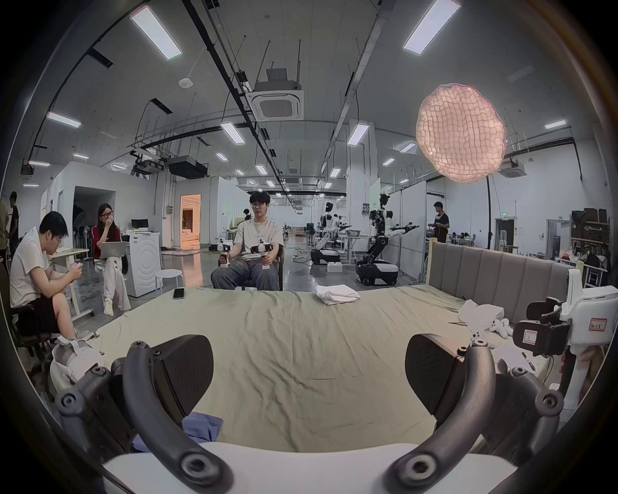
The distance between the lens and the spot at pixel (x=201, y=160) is 6.2 metres.
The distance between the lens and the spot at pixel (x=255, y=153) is 6.9 metres.
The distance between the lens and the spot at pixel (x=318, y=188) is 7.9 metres.
